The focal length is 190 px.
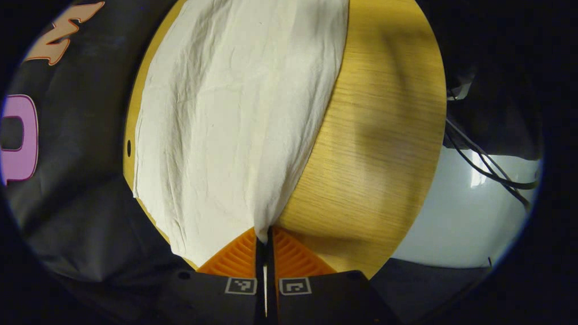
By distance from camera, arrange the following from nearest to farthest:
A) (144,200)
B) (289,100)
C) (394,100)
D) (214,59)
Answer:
(394,100) → (289,100) → (214,59) → (144,200)

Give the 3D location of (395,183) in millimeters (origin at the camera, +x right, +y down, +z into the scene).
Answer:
(60, 14, 90)

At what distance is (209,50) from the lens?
6.14 inches

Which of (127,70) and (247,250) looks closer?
(247,250)

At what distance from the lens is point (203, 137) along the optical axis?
16.8 cm

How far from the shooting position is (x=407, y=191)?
0.283 feet

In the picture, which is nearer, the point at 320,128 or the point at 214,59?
the point at 320,128

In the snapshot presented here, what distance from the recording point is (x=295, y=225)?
0.13 m

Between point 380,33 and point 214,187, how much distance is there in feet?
0.66

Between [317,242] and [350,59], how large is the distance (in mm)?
139

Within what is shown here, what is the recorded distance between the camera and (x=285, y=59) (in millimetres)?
112

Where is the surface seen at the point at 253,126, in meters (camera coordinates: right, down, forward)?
(-0.027, -0.031, 0.134)

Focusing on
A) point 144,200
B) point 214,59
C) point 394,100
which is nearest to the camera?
point 394,100

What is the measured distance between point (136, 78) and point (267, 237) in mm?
713

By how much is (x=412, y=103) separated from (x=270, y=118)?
0.09m

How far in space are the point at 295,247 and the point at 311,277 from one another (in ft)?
0.13

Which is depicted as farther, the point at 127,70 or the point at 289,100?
the point at 127,70

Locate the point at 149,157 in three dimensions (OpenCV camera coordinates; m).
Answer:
(-0.258, -0.007, 0.269)

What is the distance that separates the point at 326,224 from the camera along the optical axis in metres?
0.11

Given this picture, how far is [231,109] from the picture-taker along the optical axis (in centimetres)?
14.6

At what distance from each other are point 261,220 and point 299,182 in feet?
0.15

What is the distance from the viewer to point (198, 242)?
0.19 metres

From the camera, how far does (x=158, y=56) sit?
10.38 inches
